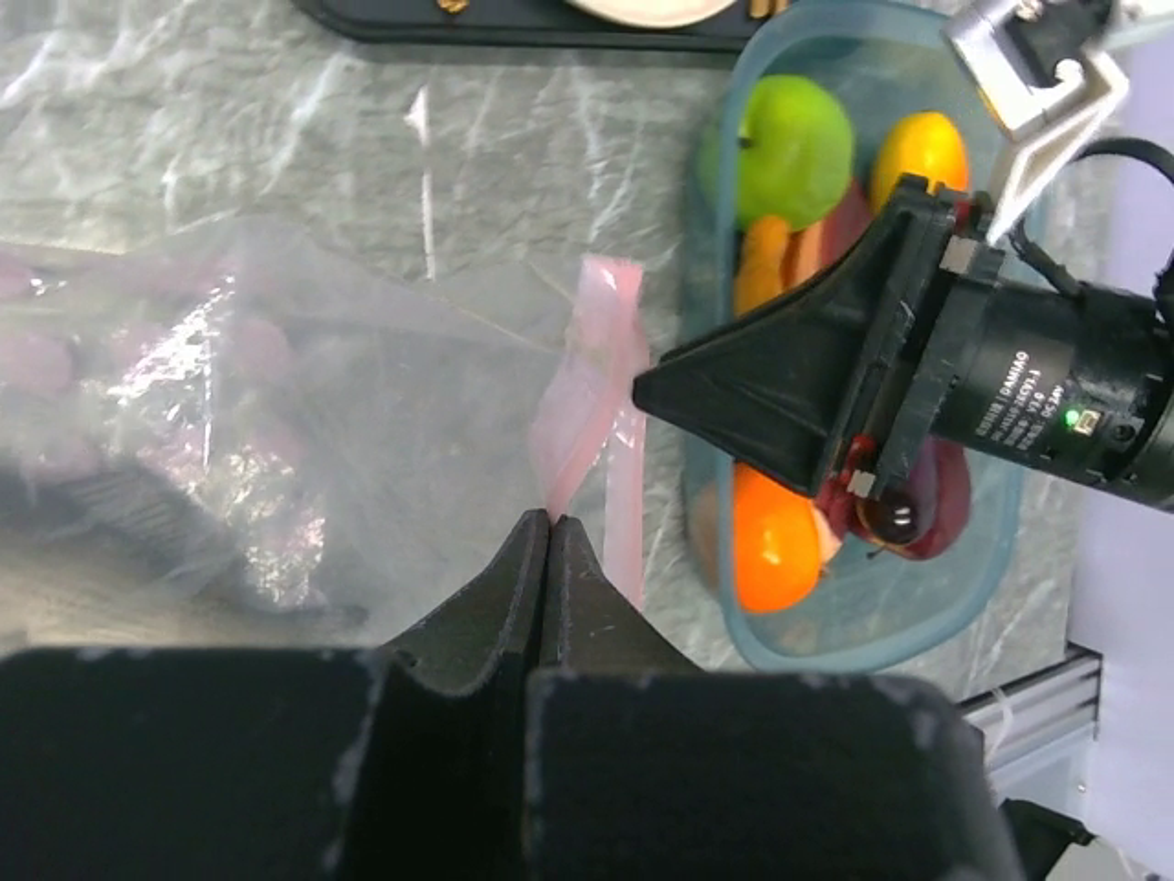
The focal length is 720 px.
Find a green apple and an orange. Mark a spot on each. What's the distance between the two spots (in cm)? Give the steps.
Green apple: pixel (797, 136), depth ≈ 35.0 cm
Orange: pixel (923, 145), depth ≈ 42.8 cm
Gap across the image ≈ 10.4 cm
Depth gap = 42.8 − 35.0 = 7.8 cm
Total distance = √(gap across the image² + depth gap²) = √(10.4² + 7.8²) = 13.0 cm
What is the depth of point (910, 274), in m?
0.21
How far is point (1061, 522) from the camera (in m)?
0.64
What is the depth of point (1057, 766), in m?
0.69
